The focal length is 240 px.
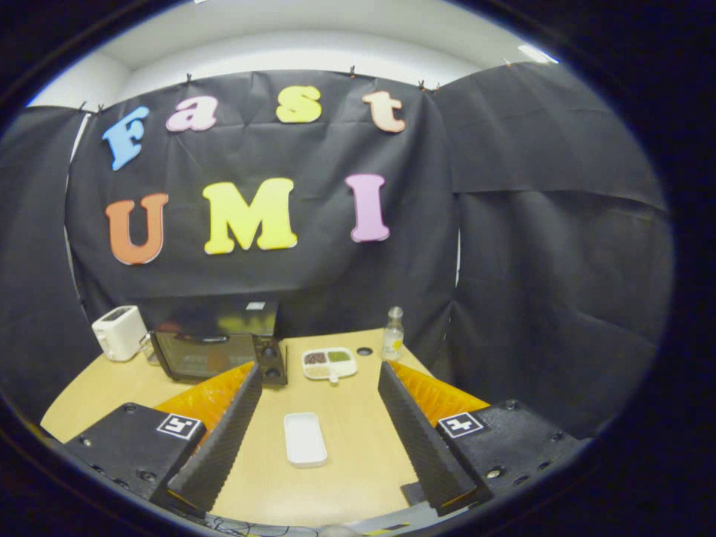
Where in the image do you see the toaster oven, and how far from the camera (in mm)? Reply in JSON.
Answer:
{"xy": [218, 350], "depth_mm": 471}

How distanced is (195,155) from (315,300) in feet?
2.761

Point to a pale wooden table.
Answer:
(359,462)

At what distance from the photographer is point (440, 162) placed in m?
0.944

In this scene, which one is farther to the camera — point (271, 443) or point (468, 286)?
point (468, 286)

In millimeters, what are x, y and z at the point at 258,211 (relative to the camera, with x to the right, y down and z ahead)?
(-362, -246, 812)

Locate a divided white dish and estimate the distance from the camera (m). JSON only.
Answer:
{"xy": [330, 363], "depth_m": 0.664}

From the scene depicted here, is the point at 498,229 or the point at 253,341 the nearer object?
the point at 253,341

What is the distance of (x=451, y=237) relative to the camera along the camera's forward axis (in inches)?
40.30

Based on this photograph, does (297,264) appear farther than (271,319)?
Yes

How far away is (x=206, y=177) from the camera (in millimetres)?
718

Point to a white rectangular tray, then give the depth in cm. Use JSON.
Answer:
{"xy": [305, 439], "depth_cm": 35.5}

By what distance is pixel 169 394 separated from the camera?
401 mm

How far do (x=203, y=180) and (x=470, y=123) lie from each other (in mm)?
1146

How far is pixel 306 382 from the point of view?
0.585 metres

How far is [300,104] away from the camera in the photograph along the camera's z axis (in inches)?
30.26

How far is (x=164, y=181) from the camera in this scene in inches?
25.62

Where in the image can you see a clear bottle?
[393, 334]

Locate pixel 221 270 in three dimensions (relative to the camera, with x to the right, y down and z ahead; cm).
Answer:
(-49.7, 0.7, 78.3)

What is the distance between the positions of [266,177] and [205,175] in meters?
0.248

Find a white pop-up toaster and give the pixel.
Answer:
[119, 333]

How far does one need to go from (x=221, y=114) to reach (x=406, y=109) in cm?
83.8

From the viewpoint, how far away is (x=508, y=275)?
77.6 cm
